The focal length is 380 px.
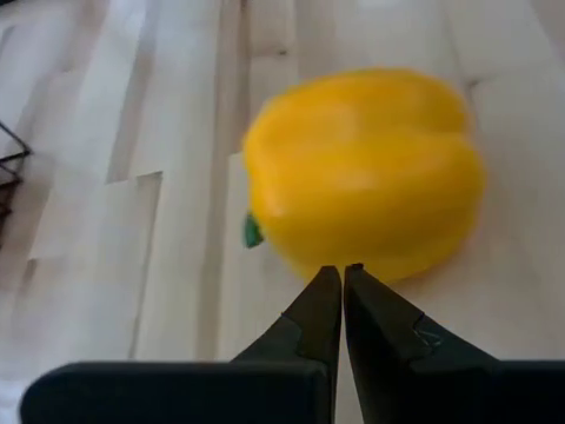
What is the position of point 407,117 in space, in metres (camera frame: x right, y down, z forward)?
(0.040, -0.030, 0.120)

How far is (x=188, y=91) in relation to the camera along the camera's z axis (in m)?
0.26

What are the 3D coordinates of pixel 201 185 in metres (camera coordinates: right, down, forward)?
(-0.045, -0.015, 0.219)

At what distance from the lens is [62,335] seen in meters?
0.20

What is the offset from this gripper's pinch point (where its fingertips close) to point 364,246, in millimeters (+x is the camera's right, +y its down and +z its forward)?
(9, -9, 11)

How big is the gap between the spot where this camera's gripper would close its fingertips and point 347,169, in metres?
0.03

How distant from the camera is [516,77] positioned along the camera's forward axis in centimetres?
18.2

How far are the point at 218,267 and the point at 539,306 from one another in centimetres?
13.9

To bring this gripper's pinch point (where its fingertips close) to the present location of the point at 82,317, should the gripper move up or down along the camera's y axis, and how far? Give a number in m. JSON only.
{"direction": "down", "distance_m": 0.035}

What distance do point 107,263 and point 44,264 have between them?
0.154ft

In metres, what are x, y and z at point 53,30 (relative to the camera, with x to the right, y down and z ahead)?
(-0.216, -0.172, 0.374)

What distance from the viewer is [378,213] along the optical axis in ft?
0.37

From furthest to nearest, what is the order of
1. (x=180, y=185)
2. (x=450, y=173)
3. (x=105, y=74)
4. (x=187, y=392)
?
(x=105, y=74) > (x=180, y=185) > (x=450, y=173) > (x=187, y=392)

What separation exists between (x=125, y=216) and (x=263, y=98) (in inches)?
4.24

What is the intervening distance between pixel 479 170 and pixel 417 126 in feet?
0.08

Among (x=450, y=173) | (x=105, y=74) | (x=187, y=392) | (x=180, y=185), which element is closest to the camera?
(x=187, y=392)

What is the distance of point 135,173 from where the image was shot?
242 mm

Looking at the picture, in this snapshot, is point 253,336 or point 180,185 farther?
point 180,185

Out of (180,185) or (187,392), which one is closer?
(187,392)

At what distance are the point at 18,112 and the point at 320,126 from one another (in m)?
0.31

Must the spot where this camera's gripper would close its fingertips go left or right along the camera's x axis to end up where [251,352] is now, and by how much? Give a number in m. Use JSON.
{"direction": "left", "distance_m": 0.022}

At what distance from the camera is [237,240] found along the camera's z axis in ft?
0.63

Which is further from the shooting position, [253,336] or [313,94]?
[253,336]

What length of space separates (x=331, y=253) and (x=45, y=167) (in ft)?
0.79

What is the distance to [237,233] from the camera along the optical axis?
0.641ft

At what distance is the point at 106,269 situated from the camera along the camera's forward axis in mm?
214

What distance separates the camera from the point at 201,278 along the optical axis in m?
0.19
